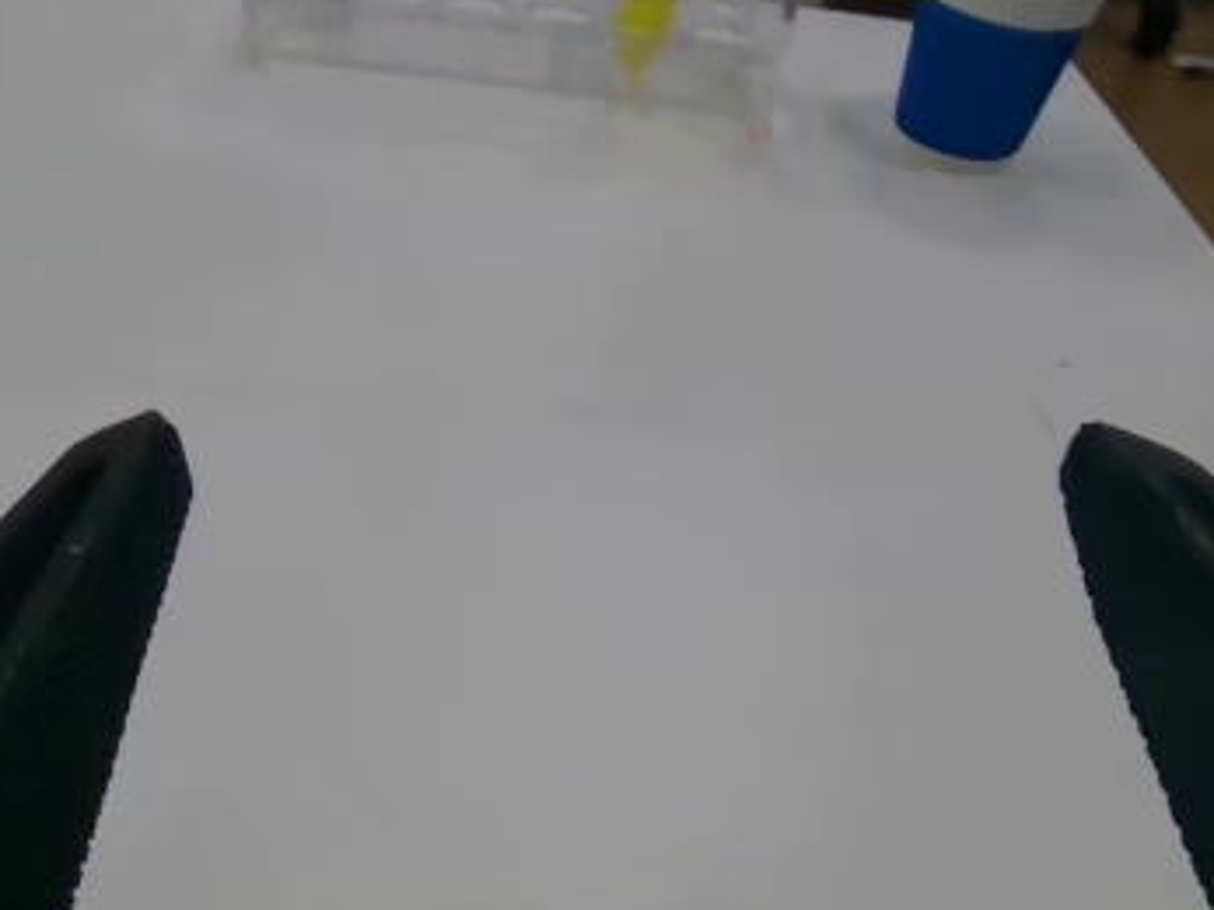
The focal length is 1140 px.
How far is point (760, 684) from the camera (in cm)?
28.7
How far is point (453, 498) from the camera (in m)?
0.323
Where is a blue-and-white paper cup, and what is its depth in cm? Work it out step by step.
Position in the image: (1005, 15)
Edges: (915, 22), (1068, 56)
Apparent size = √((1068 - 915)² + (56 - 22)²) = 157 px
Actual size ≈ 6.4 cm
Depth = focal length · actual size / apparent size = 1140 · 6.4 / 157 = 46.5 cm
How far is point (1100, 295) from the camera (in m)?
0.444
